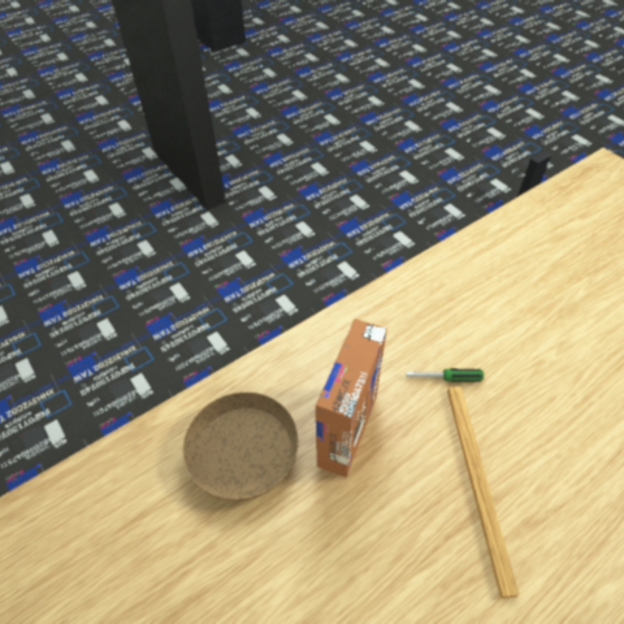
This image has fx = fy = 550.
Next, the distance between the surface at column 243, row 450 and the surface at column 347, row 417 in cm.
19
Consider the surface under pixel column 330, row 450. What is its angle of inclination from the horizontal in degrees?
90
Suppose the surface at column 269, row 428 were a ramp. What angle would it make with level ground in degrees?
0
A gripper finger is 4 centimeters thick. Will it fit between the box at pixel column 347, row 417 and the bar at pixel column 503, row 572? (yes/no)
Yes
